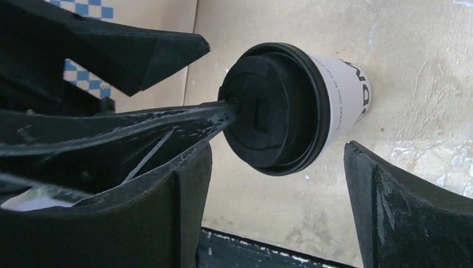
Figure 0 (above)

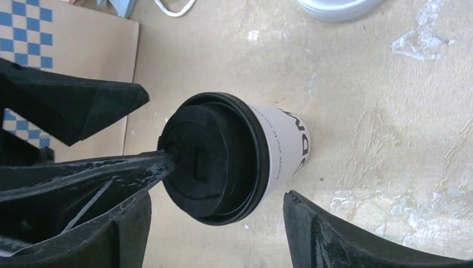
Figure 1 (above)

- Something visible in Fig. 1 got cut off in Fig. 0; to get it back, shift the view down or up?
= up
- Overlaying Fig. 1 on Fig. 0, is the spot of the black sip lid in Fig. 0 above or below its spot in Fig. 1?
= above
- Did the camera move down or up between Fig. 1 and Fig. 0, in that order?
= down
